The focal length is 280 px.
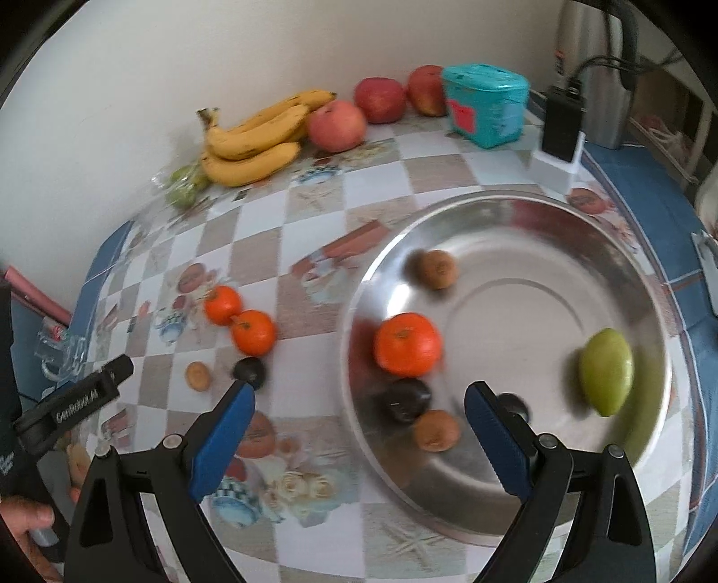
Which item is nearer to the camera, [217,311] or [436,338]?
[436,338]

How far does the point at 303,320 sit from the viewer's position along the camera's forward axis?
0.214 m

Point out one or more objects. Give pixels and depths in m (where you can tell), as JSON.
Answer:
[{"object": "steel tray", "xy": [583, 250], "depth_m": 0.156}, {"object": "small brown fruit", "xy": [197, 376], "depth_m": 0.199}, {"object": "dark fruit", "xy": [406, 401], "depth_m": 0.149}, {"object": "white stand", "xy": [553, 172], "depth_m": 0.187}, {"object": "green fruit", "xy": [605, 370]}, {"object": "teal tub", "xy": [487, 104], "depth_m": 0.195}]

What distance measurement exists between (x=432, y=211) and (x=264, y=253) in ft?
0.539

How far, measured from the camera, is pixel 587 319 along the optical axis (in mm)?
148

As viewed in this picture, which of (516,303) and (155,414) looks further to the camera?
(155,414)

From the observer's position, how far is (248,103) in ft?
1.108

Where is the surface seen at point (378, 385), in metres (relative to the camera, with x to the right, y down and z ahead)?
(0.013, 0.048, 0.165)

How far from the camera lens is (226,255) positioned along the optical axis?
27.7cm

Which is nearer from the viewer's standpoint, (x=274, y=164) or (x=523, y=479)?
(x=523, y=479)

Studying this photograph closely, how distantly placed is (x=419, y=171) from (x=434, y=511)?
11.10 inches

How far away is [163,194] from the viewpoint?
12.93 inches

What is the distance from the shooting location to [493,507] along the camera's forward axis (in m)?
0.112

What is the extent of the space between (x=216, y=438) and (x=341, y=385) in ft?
0.280

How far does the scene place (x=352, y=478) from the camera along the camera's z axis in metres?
0.152

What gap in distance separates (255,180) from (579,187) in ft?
1.297

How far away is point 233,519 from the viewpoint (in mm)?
153

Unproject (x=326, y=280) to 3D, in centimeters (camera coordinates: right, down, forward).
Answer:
(-2.5, -2.3, 22.4)
